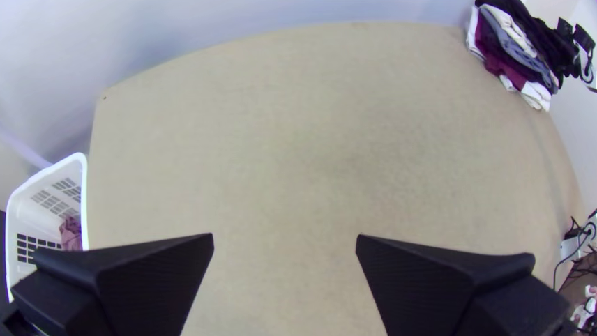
Tell me the distance from the camera to the point at (282, 75). Report lengths in mm. Reply in plain English.
Answer: About 386 mm from the camera.
Give me the depth of the point at (294, 259). Report lengths in mm. Reply in plain English.
Answer: Somewhere near 275 mm.
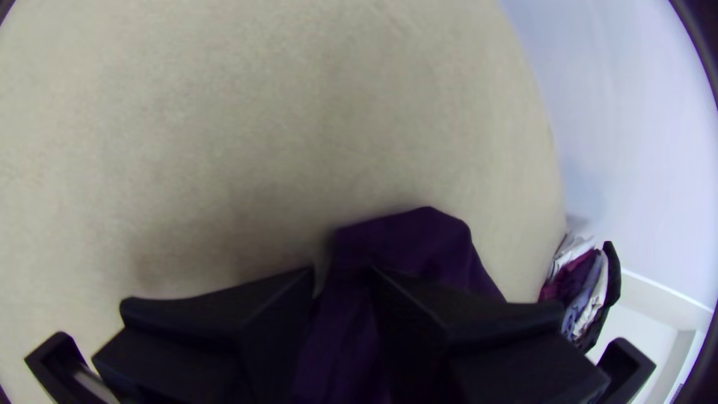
Tell me the distance from the camera to the t-shirt at (415, 243). Report lengths in mm. Reply in plain English.
Answer: About 134 mm from the camera.
Give me the depth of the point at (376, 130). Report lengths in mm. Reply in plain English.
Answer: Somewhere near 117 mm.
